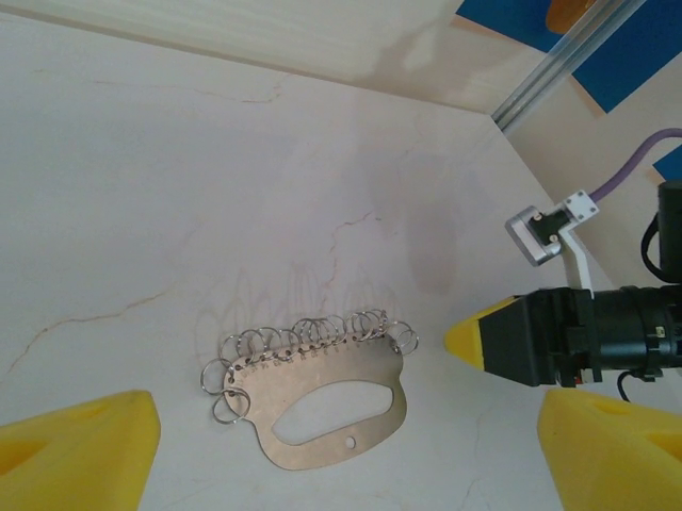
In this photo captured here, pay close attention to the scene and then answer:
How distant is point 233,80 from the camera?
17.65 inches

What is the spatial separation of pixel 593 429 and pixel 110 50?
0.46m

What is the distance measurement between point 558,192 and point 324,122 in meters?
0.48

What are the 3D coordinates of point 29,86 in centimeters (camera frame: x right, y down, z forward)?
(-24.0, -12.9, 31.9)

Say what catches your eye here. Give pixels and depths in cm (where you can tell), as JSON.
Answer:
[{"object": "pale marbled bench", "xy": [160, 192], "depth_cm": 32.4}, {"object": "keyring", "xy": [320, 373]}]

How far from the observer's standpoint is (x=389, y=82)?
0.62m

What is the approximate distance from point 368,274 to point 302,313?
0.09 m

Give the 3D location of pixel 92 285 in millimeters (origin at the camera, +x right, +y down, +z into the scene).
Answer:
(-156, 19, 260)

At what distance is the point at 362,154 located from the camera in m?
0.49

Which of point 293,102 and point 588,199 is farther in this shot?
point 293,102

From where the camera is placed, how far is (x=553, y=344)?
276 mm

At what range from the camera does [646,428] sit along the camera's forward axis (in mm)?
71

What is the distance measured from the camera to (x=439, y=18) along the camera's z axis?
1.817ft

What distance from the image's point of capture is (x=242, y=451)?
0.25 m

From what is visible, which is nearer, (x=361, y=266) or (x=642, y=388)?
(x=361, y=266)

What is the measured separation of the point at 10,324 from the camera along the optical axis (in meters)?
0.23

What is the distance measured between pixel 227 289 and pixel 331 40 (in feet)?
1.21

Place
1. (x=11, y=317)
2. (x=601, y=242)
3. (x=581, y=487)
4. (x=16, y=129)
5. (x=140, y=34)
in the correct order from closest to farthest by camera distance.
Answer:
(x=581, y=487), (x=11, y=317), (x=16, y=129), (x=140, y=34), (x=601, y=242)
